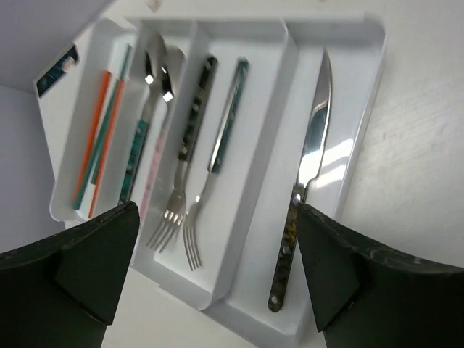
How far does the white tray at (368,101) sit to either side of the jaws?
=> Just about 4.6 inches to the right.
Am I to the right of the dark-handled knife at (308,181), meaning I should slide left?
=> no
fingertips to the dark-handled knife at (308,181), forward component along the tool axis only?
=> Around 3.1 inches forward.
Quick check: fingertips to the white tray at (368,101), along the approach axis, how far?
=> Approx. 4.2 inches.
